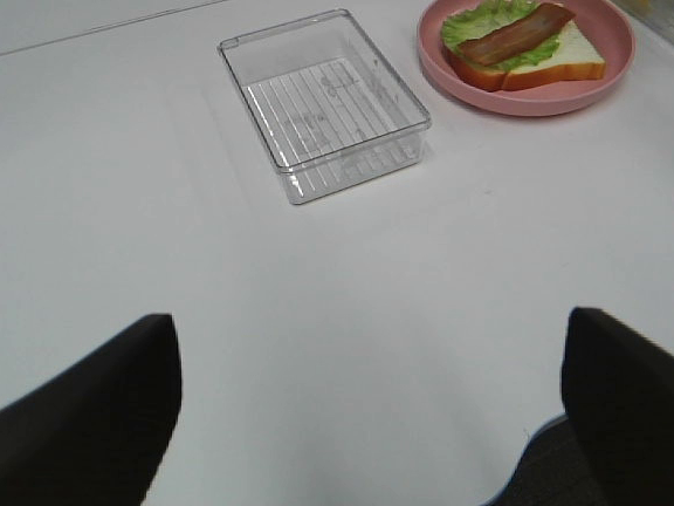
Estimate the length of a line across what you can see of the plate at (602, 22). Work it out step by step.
Real span ≈ 20.5 cm
Edges: (418, 46), (634, 46)
Span in the image = 634 - 418 = 216 px
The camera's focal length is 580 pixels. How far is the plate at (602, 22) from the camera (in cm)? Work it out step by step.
Distance = focal length · real span / span in the image = 580 · 20.5 / 216 = 55.0 cm
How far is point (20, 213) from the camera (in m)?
0.481
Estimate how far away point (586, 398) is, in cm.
11.0
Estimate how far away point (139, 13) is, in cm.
67.8
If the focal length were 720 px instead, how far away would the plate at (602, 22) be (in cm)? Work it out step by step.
Distance = focal length · real span / span in the image = 720 · 20.5 / 216 = 68.3 cm
